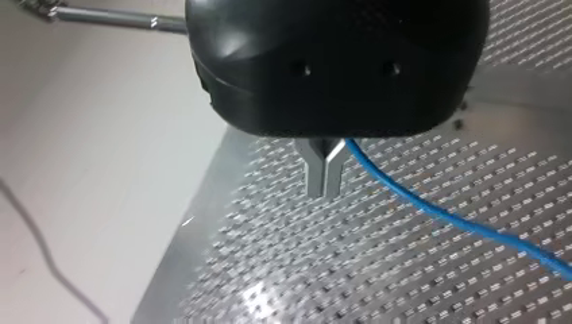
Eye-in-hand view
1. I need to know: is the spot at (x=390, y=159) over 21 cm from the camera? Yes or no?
Yes
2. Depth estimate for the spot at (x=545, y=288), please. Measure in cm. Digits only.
37.9
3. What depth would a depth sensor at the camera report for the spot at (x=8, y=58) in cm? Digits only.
75.6
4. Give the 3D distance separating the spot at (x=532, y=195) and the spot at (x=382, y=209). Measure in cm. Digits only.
15.2
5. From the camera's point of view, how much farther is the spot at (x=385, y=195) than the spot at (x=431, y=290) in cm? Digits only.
6.1
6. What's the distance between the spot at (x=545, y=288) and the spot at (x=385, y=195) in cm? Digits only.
17.3
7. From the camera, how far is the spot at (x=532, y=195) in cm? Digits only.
42.6
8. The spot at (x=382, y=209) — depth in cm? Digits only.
45.0
